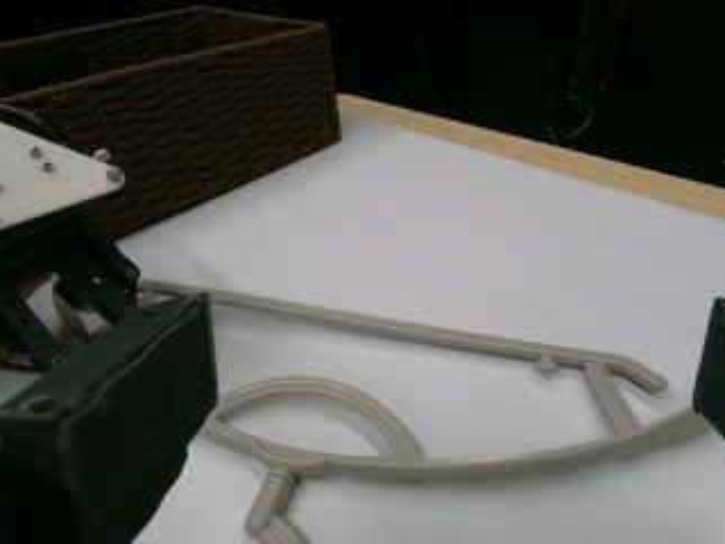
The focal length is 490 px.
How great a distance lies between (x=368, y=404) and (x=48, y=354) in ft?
0.52

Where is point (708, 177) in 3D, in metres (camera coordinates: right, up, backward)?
(1.003, 0.273, -1.340)

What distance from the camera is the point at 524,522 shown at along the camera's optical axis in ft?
0.68

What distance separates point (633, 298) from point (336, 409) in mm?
202

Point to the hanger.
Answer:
(379, 329)

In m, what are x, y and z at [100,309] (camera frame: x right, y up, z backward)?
(-0.141, -0.020, -0.278)

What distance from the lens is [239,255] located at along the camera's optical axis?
0.40m

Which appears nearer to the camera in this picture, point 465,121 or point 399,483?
point 399,483

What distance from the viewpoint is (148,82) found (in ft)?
1.33

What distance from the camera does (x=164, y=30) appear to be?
0.63 metres

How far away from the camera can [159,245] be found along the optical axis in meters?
0.42

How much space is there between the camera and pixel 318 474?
9.41 inches

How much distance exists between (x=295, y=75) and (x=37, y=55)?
0.30 metres

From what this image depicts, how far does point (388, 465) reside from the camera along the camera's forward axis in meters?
0.23

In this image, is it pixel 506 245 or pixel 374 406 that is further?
pixel 506 245

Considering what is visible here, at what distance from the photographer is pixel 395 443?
0.24m

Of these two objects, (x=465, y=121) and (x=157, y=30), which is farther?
(x=465, y=121)
